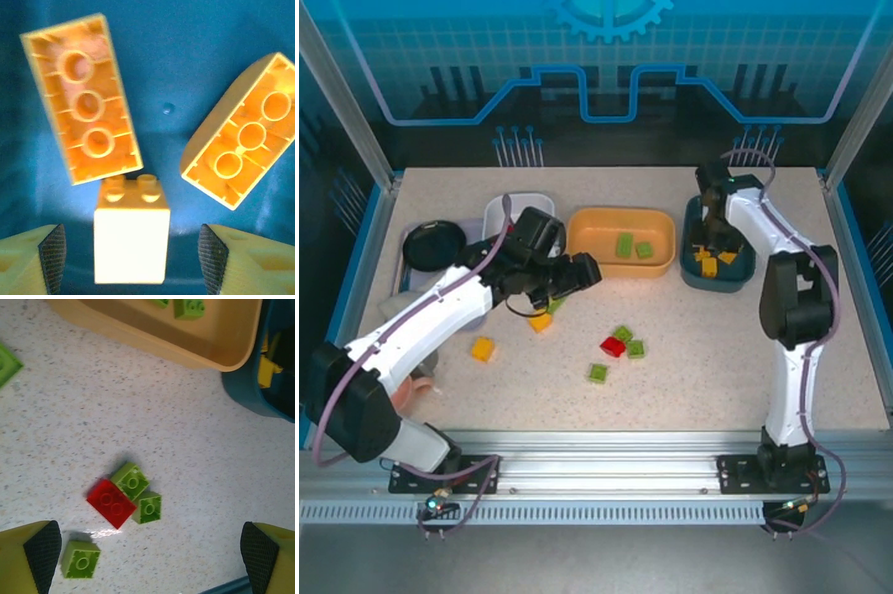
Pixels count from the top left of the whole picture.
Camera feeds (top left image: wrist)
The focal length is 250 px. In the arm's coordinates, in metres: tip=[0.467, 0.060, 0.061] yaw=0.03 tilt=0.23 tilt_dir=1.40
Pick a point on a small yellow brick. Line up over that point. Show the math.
Small yellow brick: pixel (132, 238)
Spot straight below the gripper: (130, 218)
Error right in the picture ≈ 0.001 m
Error up in the picture ≈ -0.010 m
Picture right, in the arm's axes = (cos(yaw), sin(yaw)) = (cos(0.03), sin(0.03)) = (1.000, 0.030)
Picture up, in the arm's axes = (-sin(yaw), cos(yaw)) = (-0.030, 1.000)
Move = error right × picture right + error up × picture up = 0.001 × (1.000, 0.030) + (-0.010) × (-0.030, 1.000) = (0.001, -0.010) m
Goal = tip + move = (0.467, 0.060) + (0.001, -0.010) = (0.468, 0.050) m
Length of the move = √(0.001² + (-0.010)²) = 0.010 m
Lined up to begin with (within 0.02 m)? 0.010 < 0.02, so yes
